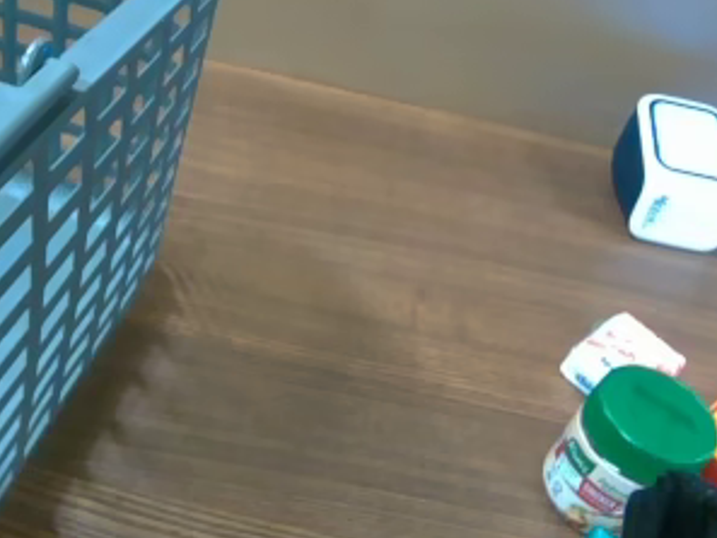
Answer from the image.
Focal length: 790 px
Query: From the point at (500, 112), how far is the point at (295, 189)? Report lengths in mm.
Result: roughly 275mm
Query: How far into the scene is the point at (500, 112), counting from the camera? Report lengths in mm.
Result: It's roughly 825mm from the lens.
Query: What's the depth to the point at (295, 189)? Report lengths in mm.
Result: About 661mm from the camera.
